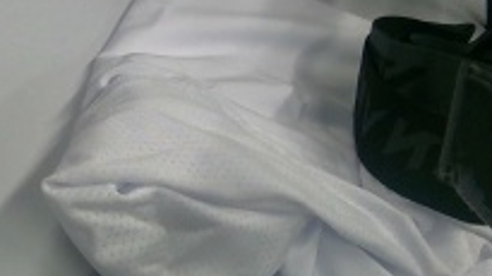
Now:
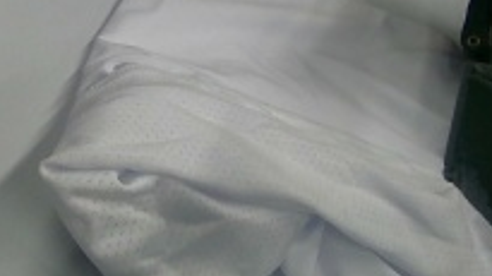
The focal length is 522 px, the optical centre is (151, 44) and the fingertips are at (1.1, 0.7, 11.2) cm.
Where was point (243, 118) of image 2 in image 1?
[239, 128]
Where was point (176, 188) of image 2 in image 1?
[174, 198]
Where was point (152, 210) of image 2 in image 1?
[152, 219]
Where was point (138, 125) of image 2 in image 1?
[134, 138]
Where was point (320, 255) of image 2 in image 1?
[318, 258]
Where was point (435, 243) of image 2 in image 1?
[430, 244]
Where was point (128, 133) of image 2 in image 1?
[124, 146]
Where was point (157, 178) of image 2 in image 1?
[155, 189]
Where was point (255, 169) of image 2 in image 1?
[251, 177]
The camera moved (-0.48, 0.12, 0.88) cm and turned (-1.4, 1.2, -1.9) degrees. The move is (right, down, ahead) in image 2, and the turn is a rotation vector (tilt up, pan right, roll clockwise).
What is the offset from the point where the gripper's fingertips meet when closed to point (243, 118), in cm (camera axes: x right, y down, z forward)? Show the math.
Match in image 1: (239, 128)
Lens distortion: small
Corrected for the turn = (239, 128) rotated by (1.4, -1.2, 1.9) degrees = (225, 117)
Shift in x = 225 − 243 = -18 px
Pixels from centre = 225 − 151 = 74 px
Depth = (focal length × move right − pixels from centre × move ahead) / shift = (522 × (-0.48) − 74 × 0.88) / (-18) = (-250.56 − 65.12) / (-18) = -315.68 / (-18) = 17.5 cm
Right of the camera = (x − centre x) × depth / focal length = (243 − 151) × 17.5 / 522 = 3.1 cm
Down from the camera = (y − centre y) × depth / focal length = (118 − 44) × 17.5 / 522 = 2.5 cm
Offset = (right, down, depth) − fingertips = (3.1, 2.5, 17.5) − (1.1, 0.7, 11.2) = (2.0, 1.8, 6.3) cm
Is that point where the fingertips would close? no
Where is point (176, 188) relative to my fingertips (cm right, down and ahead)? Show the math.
Match in image 1: (174, 198)
Lens distortion: small
Corrected for the turn = (174, 198) rotated by (1.4, -1.2, 1.9) degrees = (158, 185)
Shift in x = 158 − 176 = -18 px
Pixels from centre = 158 − 151 = 7 px
Depth = (focal length × move right − pixels from centre × move ahead) / shift = (522 × (-0.48) − 7 × 0.88) / (-18) = (-250.56 − 6.16) / (-18) = -256.72 / (-18) = 14.3 cm
Right of the camera = (x − centre x) × depth / focal length = (176 − 151) × 14.3 / 522 = 0.7 cm
Down from the camera = (y − centre y) × depth / focal length = (188 − 44) × 14.3 / 522 = 3.9 cm
Offset = (right, down, depth) − fingertips = (0.7, 3.9, 14.3) − (1.1, 0.7, 11.2) = (-0.4, 3.2, 3.1) cm
Is that point where the fingertips would close? no
